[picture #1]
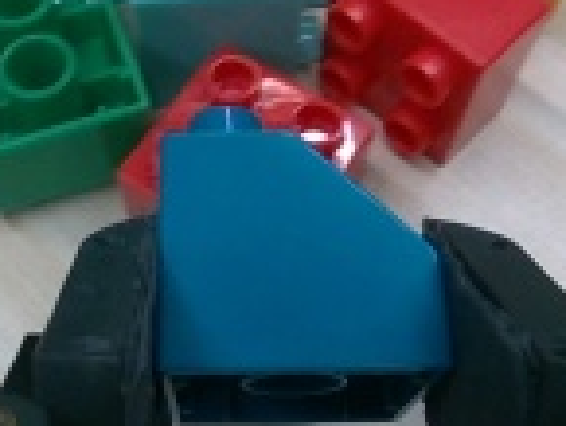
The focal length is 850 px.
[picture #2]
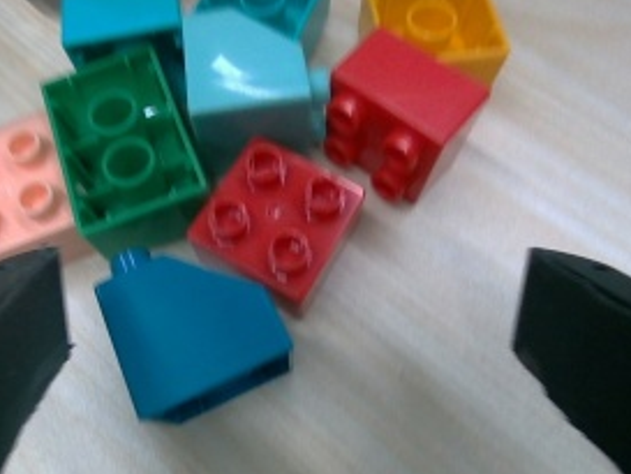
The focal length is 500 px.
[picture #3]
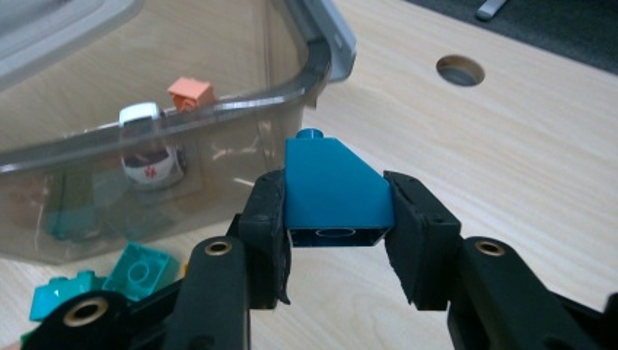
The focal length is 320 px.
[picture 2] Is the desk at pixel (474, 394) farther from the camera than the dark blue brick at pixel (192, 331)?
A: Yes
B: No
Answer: A: Yes
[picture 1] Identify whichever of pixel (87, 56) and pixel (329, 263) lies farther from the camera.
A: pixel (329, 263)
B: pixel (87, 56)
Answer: B: pixel (87, 56)
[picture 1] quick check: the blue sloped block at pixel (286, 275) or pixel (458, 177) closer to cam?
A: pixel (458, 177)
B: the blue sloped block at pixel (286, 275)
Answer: B: the blue sloped block at pixel (286, 275)
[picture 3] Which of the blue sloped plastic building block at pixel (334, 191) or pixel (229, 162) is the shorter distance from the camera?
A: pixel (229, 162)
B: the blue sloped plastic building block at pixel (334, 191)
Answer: B: the blue sloped plastic building block at pixel (334, 191)
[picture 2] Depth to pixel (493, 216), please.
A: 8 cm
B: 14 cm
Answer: B: 14 cm
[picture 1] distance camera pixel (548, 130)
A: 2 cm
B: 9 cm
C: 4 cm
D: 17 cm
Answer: D: 17 cm
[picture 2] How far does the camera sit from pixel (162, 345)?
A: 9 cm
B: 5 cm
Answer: A: 9 cm
